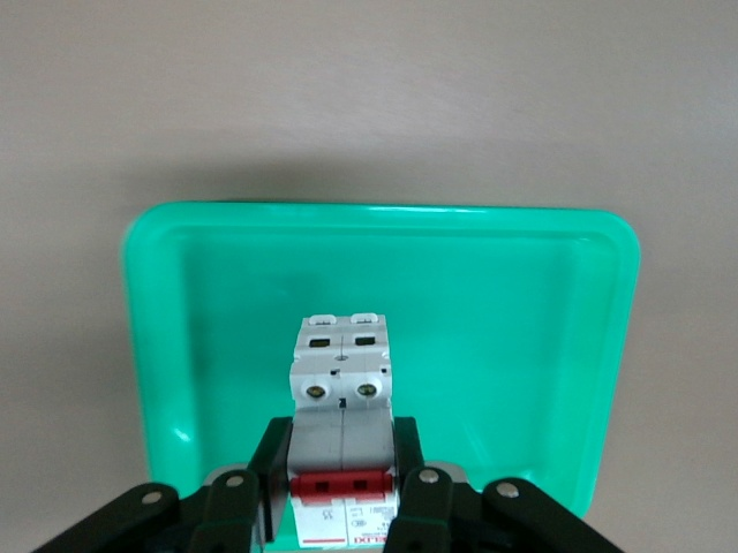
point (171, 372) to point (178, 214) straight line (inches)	4.5
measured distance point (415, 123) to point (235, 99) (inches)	4.5
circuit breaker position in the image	(343, 444)
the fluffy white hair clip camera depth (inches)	Fluffy white hair clip not found.
